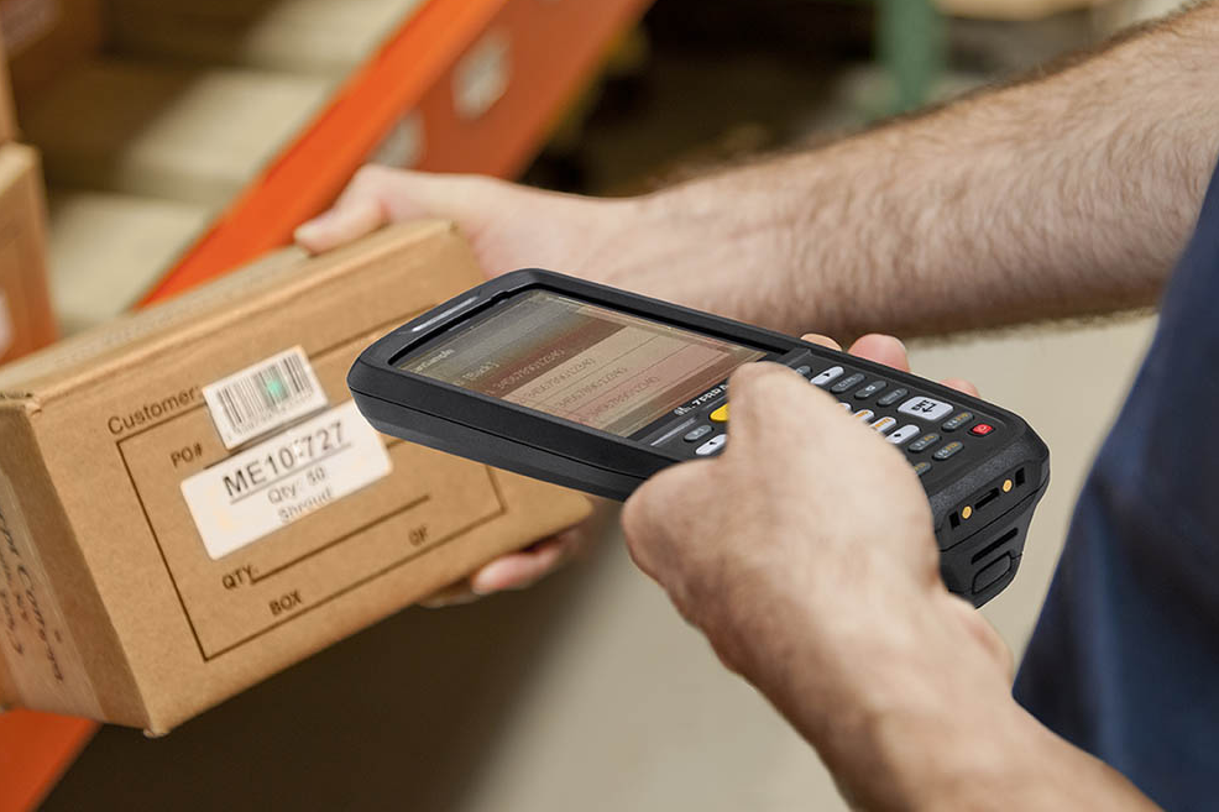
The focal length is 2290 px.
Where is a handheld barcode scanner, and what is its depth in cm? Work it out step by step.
Position in the image: (671, 404)
Opposite edges: (372, 346), (1046, 480)
Size in the image = √((1046 − 372)² + (480 − 346)²) = 687 px
Physical size ≈ 18.0 cm
Distance = focal length × physical size / size in the image = 2290 × 18.0 / 687 = 60.0 cm
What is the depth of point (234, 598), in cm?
66.5
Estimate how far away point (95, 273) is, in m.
0.85
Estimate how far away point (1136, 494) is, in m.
0.50
